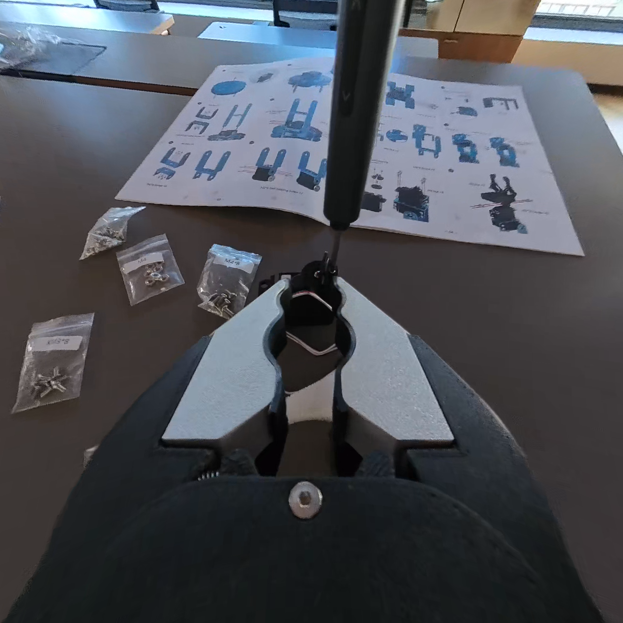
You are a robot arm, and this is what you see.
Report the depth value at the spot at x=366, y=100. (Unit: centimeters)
8.2
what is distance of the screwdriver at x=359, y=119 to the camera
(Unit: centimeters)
8.7
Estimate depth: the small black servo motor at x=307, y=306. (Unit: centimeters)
17.3
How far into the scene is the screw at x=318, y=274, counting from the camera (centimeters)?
15.9
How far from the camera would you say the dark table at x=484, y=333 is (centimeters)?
19.2
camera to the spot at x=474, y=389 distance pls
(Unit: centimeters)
17.4
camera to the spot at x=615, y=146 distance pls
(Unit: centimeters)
29.2
